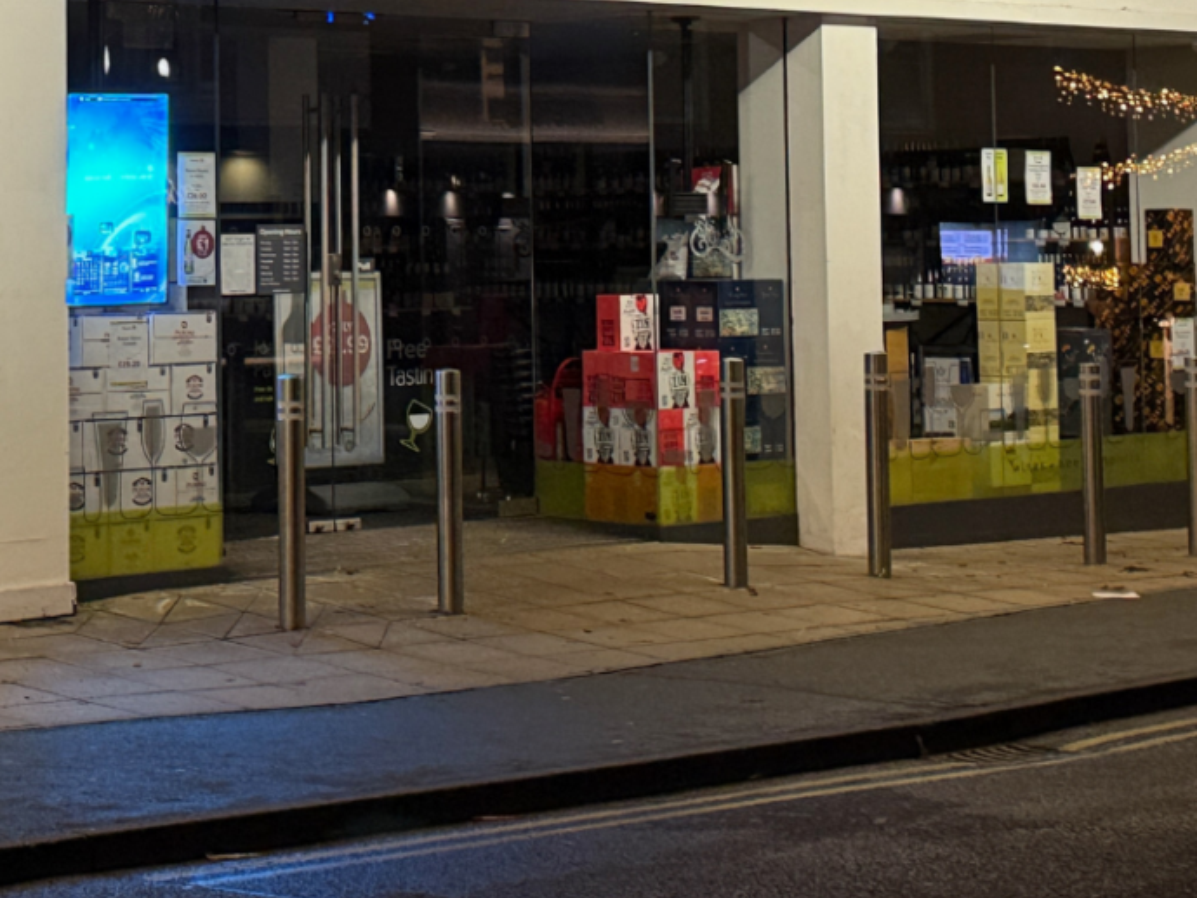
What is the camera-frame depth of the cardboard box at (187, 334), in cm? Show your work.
Opposite edges: (148, 338), (217, 338)
Real span across the line of sight ≈ 35.7 cm
Span in pixels = 217 - 148 = 69 px
Focal length ≈ 2560 px
Depth = focal length · real span / span in pixels = 2560 · 35.7 / 69 = 1324.5 cm
